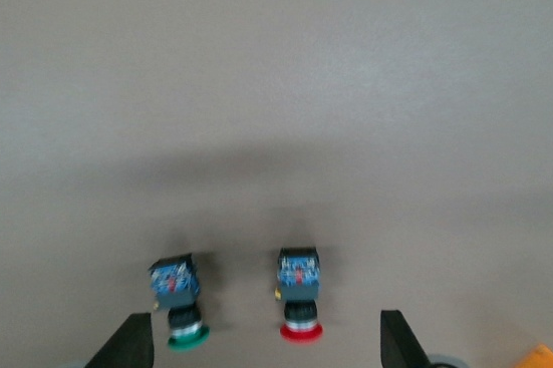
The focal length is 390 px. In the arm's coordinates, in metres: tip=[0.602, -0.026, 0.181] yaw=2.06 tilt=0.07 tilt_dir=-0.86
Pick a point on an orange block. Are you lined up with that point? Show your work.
Orange block: pixel (541, 365)
Where the gripper would land: (293, 214)
Error right in the image ≈ 0.222 m
Error up in the image ≈ -0.133 m
Image right, in the arm's axes = (cos(yaw), sin(yaw)) = (cos(2.06), sin(2.06)) = (-0.470, 0.883)
Image up, in the arm's axes = (-sin(yaw), cos(yaw)) = (-0.883, -0.470)
Move = error right × image right + error up × image up = 0.222 × (-0.470, 0.883) + (-0.133) × (-0.883, -0.470) = (0.013, 0.259) m
New position = tip + move = (0.602, -0.026) + (0.013, 0.259) = (0.615, 0.233) m
Distance to move = √(0.013² + 0.259²) = 0.259 m
Lined up (within 0.02 m)? 0.259 ≥ 0.02, so no
